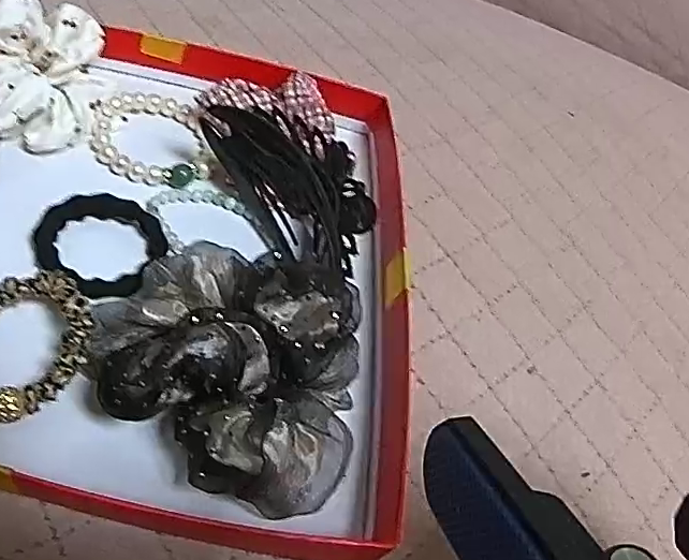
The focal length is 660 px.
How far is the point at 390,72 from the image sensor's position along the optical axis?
45.6 cm

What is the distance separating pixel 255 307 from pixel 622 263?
28.1cm

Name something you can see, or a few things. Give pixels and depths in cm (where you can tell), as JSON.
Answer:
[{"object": "gauzy grey scrunchie", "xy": [229, 373], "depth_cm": 21.2}, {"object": "red tray", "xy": [392, 329], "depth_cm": 28.1}, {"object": "white bow", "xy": [37, 61], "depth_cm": 30.4}, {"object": "pearl bracelet", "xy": [142, 137]}]

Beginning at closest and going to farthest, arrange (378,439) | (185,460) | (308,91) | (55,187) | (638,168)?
(185,460) → (378,439) → (55,187) → (308,91) → (638,168)

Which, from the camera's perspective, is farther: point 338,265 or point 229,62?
point 229,62

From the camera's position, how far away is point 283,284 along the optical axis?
240mm

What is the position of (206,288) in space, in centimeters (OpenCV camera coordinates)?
(-5.1, 0.3, 24.0)

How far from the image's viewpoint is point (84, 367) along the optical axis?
21.8 cm

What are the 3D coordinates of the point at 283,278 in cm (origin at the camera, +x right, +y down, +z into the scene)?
(-2.2, -0.1, 24.1)

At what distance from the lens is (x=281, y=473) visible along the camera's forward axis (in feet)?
0.686

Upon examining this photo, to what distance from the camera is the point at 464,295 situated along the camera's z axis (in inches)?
13.40

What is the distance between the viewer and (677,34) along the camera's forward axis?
2.111 feet

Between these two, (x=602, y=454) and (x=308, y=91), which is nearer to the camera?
(x=602, y=454)

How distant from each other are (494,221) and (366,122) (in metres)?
0.096

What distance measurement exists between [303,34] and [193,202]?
0.687ft

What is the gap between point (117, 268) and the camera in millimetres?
267

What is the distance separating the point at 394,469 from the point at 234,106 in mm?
186

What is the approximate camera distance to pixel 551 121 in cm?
48.5
